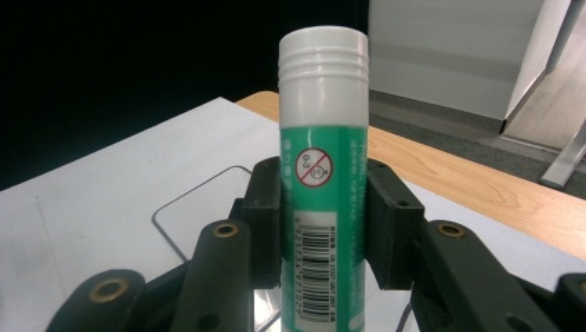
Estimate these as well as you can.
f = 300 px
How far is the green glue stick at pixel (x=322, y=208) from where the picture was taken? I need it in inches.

around 3.2 inches

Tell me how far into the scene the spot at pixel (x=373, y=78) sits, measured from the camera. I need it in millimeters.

around 1778 millimeters

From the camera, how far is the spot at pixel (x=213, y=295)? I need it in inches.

around 2.0 inches

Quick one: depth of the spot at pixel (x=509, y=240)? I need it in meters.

around 0.238 meters

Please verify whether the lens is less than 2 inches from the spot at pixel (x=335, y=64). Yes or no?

no

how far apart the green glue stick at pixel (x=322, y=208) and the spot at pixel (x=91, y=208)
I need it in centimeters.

around 34.5 centimeters

